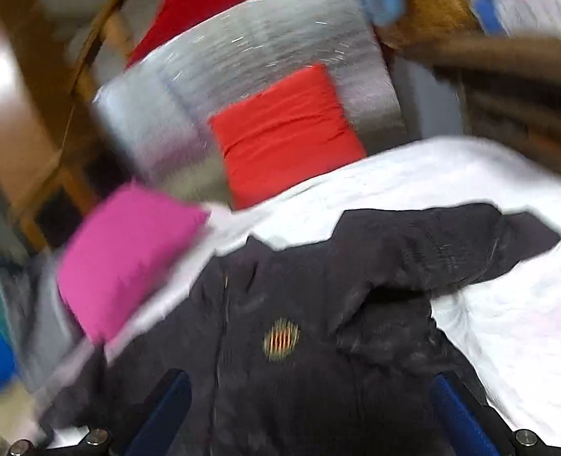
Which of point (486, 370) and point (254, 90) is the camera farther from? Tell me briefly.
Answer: Farther: point (254, 90)
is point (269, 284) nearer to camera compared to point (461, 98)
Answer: Yes
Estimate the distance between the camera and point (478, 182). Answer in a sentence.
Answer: It's 471 millimetres away.
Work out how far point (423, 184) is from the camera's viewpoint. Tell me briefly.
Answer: About 542 millimetres from the camera.
